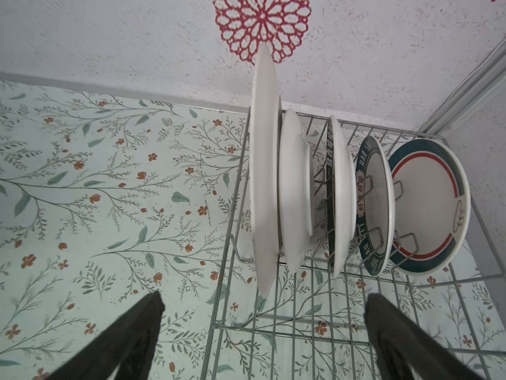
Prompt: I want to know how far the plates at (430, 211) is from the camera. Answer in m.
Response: ~0.287 meters

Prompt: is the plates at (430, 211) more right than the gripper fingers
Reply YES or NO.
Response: YES

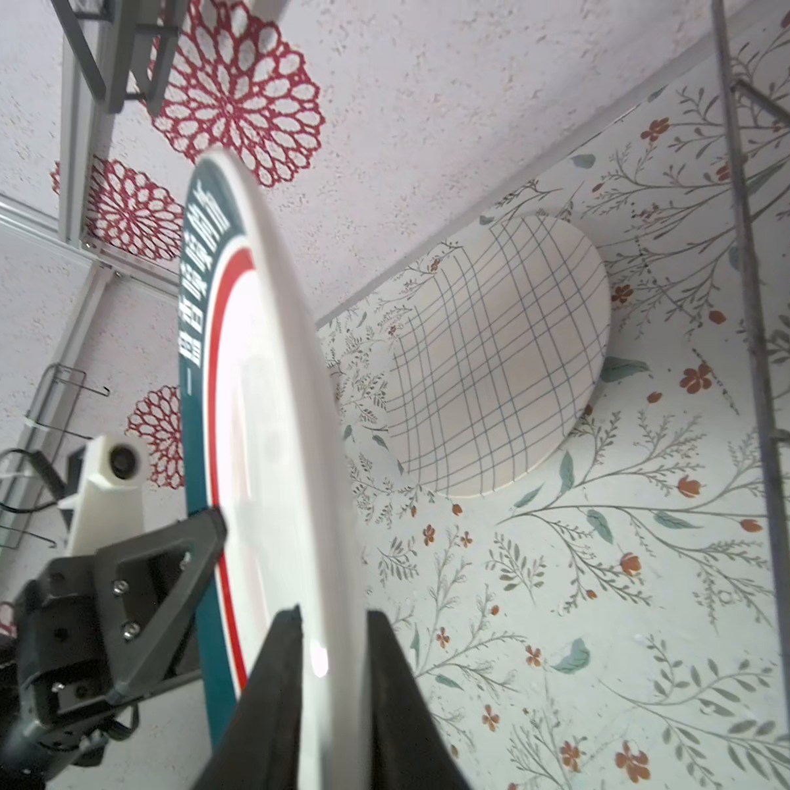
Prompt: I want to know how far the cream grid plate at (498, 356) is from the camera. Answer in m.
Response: ~0.411 meters

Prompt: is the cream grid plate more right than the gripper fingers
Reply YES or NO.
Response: YES

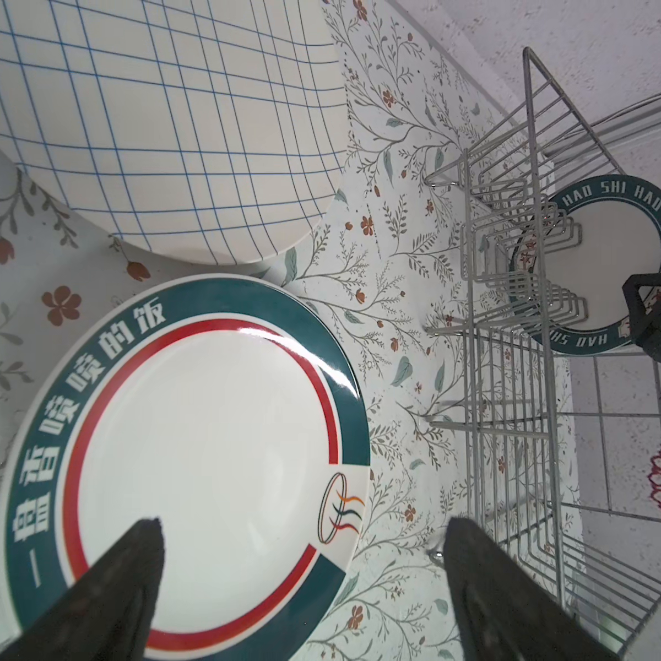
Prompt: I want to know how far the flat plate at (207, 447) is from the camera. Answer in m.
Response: ~0.209 meters

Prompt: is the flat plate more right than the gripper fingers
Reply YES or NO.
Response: NO

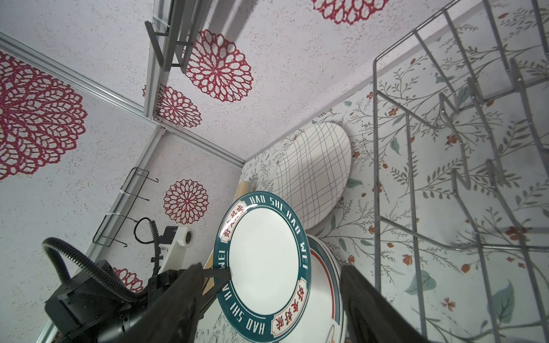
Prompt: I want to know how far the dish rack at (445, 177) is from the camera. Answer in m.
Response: ~0.249 meters

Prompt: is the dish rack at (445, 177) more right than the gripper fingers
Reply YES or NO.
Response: YES

